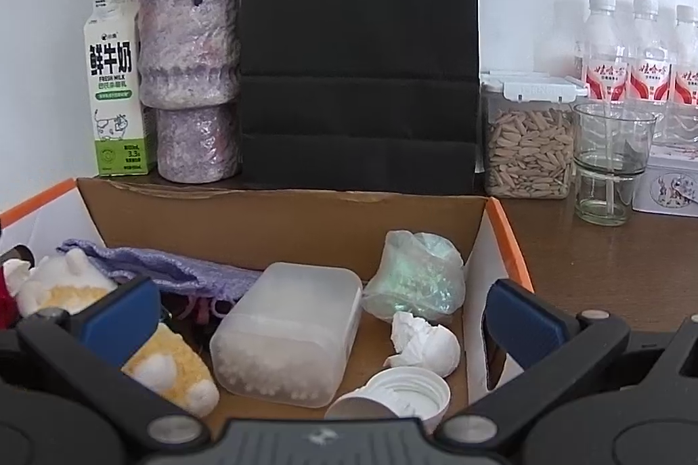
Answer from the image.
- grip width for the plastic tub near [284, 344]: 6.7 cm
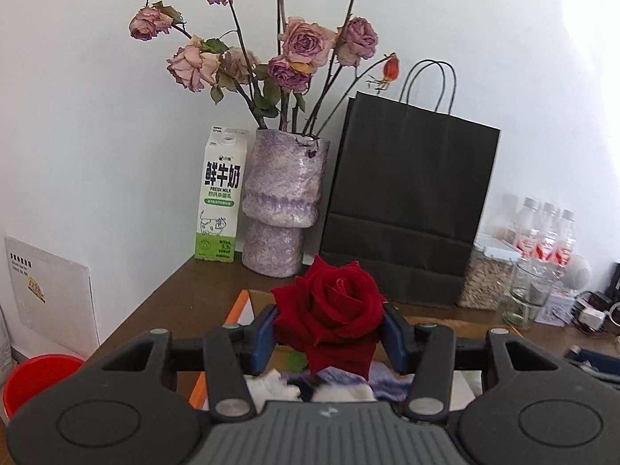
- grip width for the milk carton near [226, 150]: 7.0 cm
